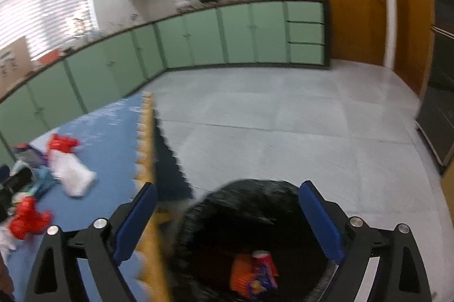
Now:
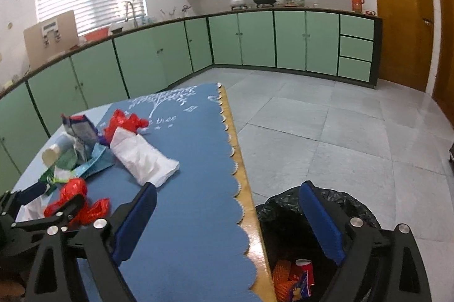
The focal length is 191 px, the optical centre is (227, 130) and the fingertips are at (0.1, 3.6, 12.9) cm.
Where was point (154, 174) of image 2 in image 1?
[78, 186]
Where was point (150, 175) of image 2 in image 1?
[75, 187]
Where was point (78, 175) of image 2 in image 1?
[31, 195]
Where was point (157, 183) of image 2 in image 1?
[82, 193]
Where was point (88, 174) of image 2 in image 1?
[40, 193]
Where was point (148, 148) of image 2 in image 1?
[75, 164]
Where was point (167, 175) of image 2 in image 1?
[87, 186]
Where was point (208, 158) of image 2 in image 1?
[119, 166]
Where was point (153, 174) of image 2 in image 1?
[77, 186]
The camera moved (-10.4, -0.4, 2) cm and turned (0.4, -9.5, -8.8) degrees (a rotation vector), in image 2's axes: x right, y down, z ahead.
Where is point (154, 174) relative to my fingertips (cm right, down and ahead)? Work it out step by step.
In image 1: (78, 186)
Lens distortion: too large to triangulate
Depth by eye ~ 22.6 cm
Right of the camera ~ -9.3 cm
Down from the camera ~ 5.7 cm
From the fingertips = (right, down, depth) - fingertips = (-9.3, 5.7, 22.6) - (0.1, 3.6, 12.9) = (-9.4, 2.1, 9.7) cm
Would the fingertips close on that exact spot? no
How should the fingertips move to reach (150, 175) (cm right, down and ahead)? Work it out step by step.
In image 1: (75, 187)
Lens distortion: too large to triangulate
Depth by eye ~ 22.3 cm
Right of the camera ~ -9.8 cm
Down from the camera ~ 5.8 cm
From the fingertips = (right, down, depth) - fingertips = (-9.8, 5.8, 22.3) - (0.1, 3.6, 12.9) = (-9.9, 2.2, 9.4) cm
Would the fingertips close on that exact spot? no
